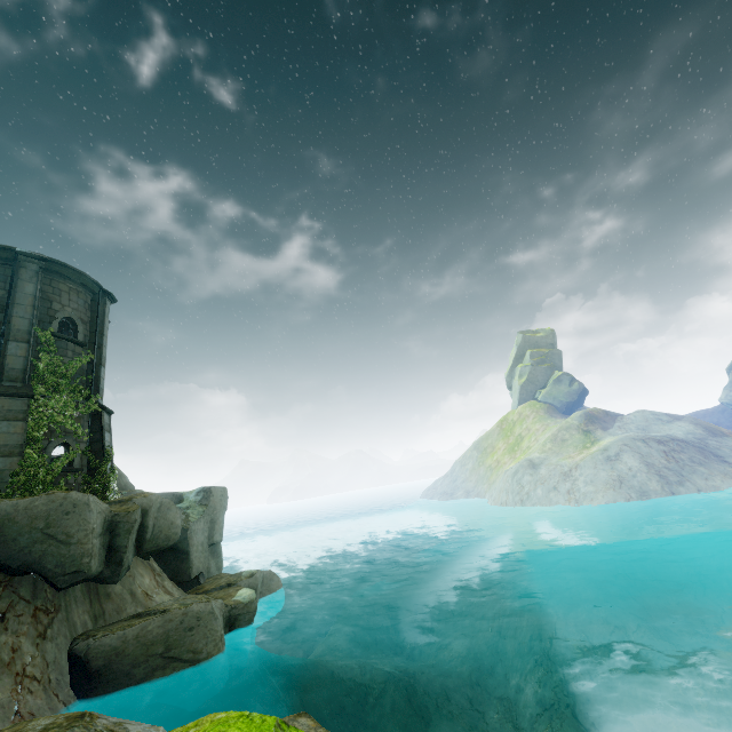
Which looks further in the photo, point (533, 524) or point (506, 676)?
point (533, 524)

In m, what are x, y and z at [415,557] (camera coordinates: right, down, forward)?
(5.44, 20.94, 40.00)

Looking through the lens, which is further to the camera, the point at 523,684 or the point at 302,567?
the point at 302,567

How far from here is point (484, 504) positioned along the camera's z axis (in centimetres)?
4525

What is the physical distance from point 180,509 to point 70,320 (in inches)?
392

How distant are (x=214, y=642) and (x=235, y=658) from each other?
2558 millimetres

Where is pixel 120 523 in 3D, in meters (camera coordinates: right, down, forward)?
(-8.36, 5.36, 12.48)

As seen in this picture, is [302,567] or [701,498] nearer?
[701,498]

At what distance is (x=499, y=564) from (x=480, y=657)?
8.79 metres

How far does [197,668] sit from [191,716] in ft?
6.08

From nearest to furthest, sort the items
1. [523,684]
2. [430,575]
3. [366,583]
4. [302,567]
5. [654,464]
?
[523,684] → [654,464] → [430,575] → [366,583] → [302,567]

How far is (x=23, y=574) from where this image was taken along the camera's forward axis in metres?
10.3

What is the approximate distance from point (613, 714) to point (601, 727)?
2.66 ft

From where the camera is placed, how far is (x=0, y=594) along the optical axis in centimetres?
991

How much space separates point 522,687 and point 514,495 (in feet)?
57.5

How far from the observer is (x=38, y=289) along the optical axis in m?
14.3

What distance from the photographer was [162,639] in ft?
33.7

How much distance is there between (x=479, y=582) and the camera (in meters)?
28.3

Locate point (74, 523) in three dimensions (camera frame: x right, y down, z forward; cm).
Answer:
(-861, 465, 1083)

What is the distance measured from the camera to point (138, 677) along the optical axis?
984cm

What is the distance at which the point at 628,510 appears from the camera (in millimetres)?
25891

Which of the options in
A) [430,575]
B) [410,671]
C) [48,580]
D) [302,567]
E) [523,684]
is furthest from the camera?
[302,567]

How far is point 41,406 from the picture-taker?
13.3 meters
